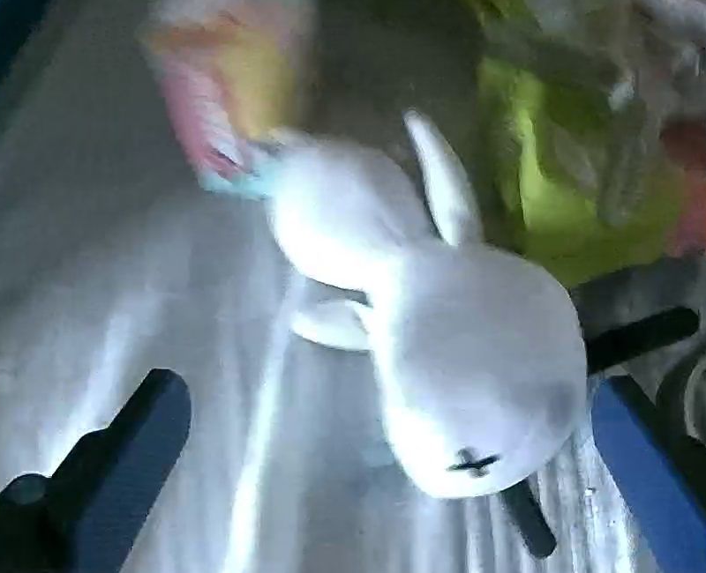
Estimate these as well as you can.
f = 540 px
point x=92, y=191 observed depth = 221 mm.
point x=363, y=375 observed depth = 185 mm.
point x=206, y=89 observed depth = 168 mm.
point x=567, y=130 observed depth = 159 mm.
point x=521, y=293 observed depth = 137 mm.
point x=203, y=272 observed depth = 203 mm.
